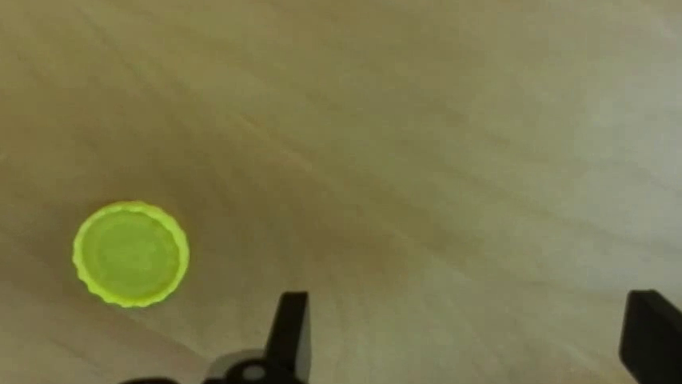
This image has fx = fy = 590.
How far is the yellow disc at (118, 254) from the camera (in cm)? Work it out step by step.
Physical span ~ 3.3 cm
Edges: (73, 254), (189, 254)
Span in pixels = 189 - 73 = 116 px
Distance = focal length * physical span / span in pixels = 590 * 3.3 / 116 = 16.8 cm
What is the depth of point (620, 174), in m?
0.187
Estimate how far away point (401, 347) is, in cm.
19.9
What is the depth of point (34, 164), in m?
0.167
